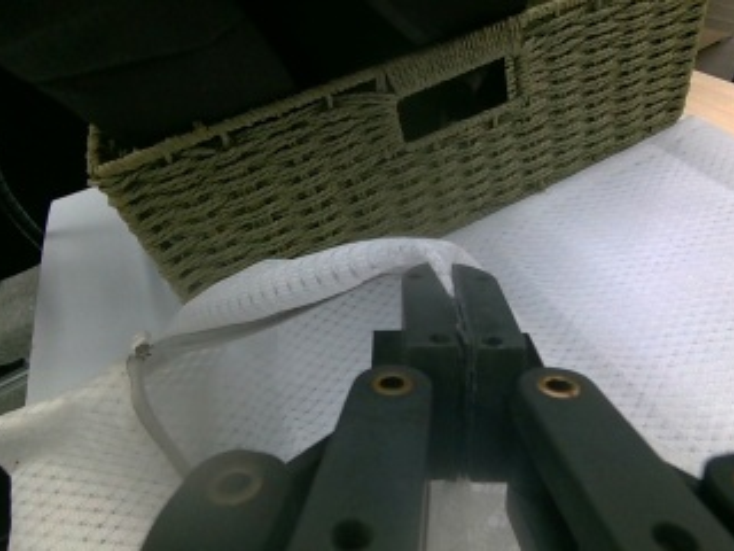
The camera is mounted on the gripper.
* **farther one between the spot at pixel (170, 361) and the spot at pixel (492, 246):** the spot at pixel (492, 246)
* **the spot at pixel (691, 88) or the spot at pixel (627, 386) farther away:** the spot at pixel (691, 88)
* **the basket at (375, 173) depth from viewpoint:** 28.7 cm
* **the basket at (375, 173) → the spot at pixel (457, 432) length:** 22.3 cm
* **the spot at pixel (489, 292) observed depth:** 10.1 cm
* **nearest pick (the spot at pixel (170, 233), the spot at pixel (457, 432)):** the spot at pixel (457, 432)
